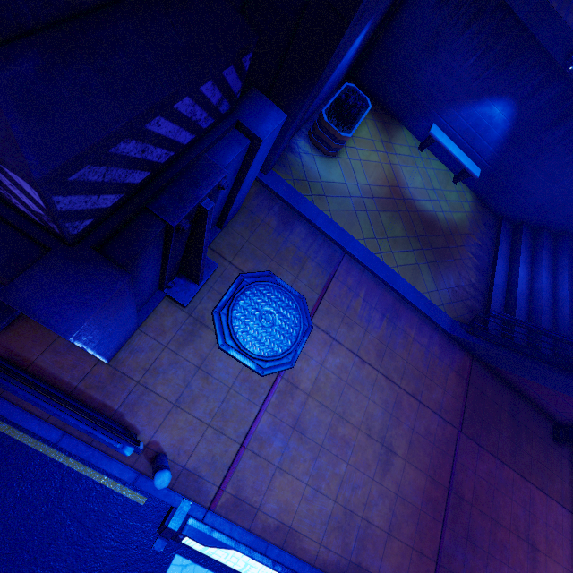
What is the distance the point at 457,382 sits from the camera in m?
7.85

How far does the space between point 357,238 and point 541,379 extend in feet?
20.8

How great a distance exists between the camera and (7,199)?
7.63 ft

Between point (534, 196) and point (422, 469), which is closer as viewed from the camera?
point (422, 469)

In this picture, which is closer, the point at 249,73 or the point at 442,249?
the point at 249,73

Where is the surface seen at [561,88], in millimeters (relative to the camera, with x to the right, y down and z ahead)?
(7703, -5548, 8016)

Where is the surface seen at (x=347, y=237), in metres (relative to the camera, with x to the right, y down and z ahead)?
(1.63, -1.30, 7.61)

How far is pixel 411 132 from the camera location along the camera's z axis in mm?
10617

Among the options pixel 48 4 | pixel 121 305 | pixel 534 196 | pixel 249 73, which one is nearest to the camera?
pixel 48 4

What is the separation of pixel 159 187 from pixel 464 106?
10.6 metres

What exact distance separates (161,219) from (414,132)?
35.5 ft

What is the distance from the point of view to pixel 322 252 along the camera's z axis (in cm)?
727

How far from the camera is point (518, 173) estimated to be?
1005cm

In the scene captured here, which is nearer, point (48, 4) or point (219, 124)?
point (48, 4)

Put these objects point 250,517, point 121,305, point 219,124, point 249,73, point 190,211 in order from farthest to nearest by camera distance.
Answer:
point 249,73 → point 250,517 → point 219,124 → point 190,211 → point 121,305

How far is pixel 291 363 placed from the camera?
595 cm

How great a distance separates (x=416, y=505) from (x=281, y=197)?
761 cm

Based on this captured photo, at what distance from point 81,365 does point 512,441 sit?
10669mm

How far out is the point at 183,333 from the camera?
5293mm

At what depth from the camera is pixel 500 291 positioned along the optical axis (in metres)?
9.67

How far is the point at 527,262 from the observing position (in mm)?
10289

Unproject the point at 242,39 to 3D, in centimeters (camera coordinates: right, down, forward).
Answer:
(-44, -247, 287)

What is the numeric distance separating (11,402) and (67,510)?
1.74 meters
